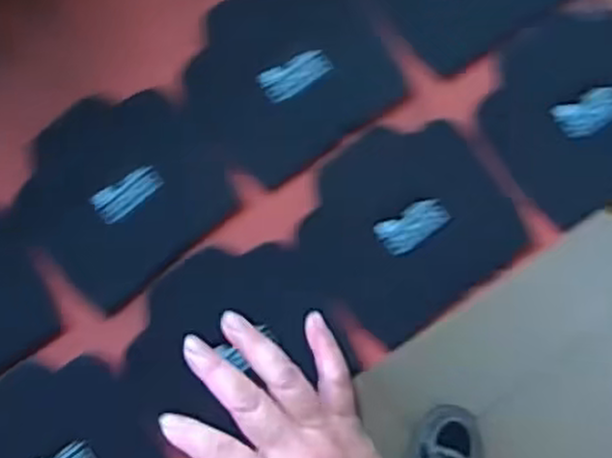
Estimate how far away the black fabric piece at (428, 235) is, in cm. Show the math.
Edges: (322, 282), (483, 163)
Actual size ≈ 12.6 cm
Apparent size = √((483 − 322)² + (282 − 163)²) = 200 px
Focal length ≈ 760 px
Distance from the camera = focal length × actual size / apparent size = 760 × 12.6 / 200 = 47.9 cm
